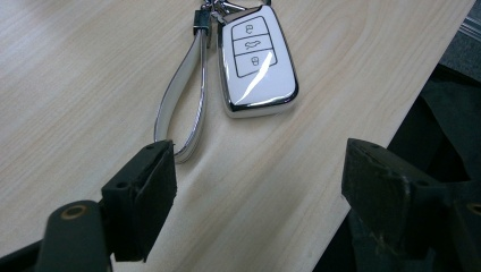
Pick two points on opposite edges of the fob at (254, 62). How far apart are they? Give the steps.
Real span ≈ 3.9 cm
Opposite edges: (220, 71), (289, 54)
Span in pixels = sqrt((289 - 220)^2 + (71 - 54)^2) = 71 px
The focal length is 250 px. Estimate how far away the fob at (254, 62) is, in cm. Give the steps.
Depth = focal length * real span / span in pixels = 250 * 3.9 / 71 = 13.7 cm
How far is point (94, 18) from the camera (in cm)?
15.6
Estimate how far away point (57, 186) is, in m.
0.12
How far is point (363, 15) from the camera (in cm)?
16.6
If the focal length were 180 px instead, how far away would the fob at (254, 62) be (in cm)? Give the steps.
Depth = focal length * real span / span in pixels = 180 * 3.9 / 71 = 9.9 cm
